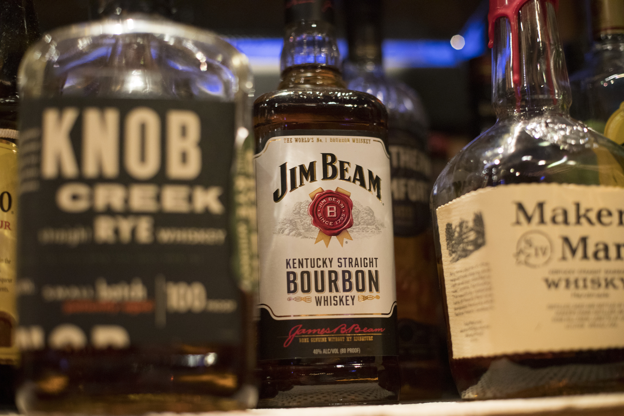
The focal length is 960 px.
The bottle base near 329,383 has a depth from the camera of 49.2 cm.
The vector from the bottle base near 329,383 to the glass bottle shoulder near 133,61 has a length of 18.9 cm.
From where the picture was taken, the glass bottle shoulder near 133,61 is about 47.4 cm away.
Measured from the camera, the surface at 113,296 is 42.3 cm away.
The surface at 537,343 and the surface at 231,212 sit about 15.7 cm from each other.
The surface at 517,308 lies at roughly 45.9 cm from the camera.
